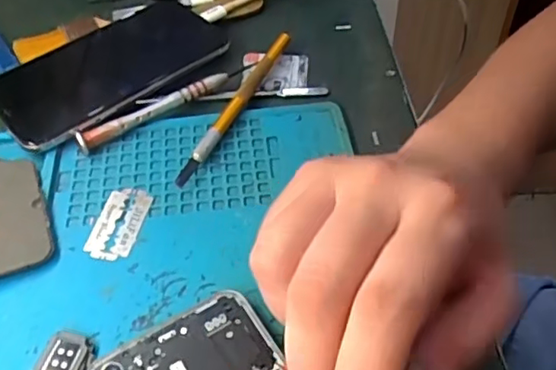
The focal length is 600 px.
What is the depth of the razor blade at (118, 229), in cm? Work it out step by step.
Opposite edges: (135, 189), (102, 260)
True span parallel to the image plane ≈ 3.8 cm
Span in pixels = √((135 - 102)² + (260 - 189)²) = 78 px
Depth = focal length × true span / span in pixels = 600 × 3.8 / 78 = 29.2 cm
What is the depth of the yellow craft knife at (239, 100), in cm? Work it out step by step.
Opposite edges: (288, 33), (177, 186)
True span parallel to the image plane ≈ 10.9 cm
Span in pixels = √((288 - 177)² + (186 - 33)²) = 189 px
Depth = focal length × true span / span in pixels = 600 × 10.9 / 189 = 34.6 cm
